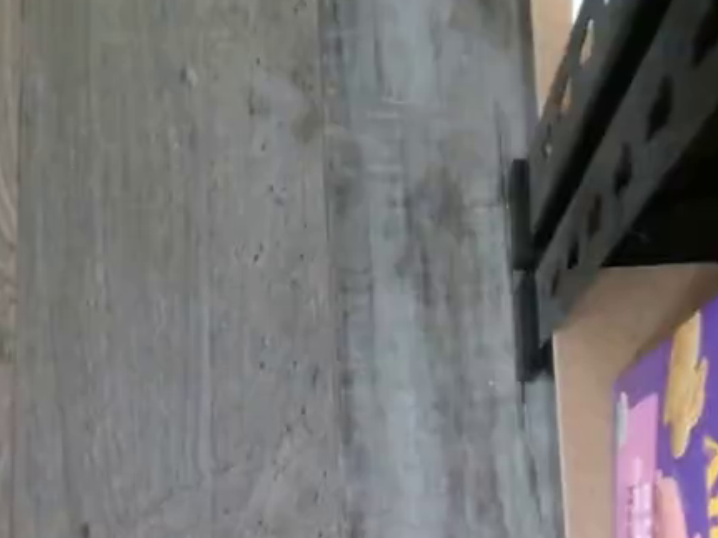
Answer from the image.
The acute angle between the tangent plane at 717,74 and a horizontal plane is 90 deg.
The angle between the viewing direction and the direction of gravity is 17 deg.
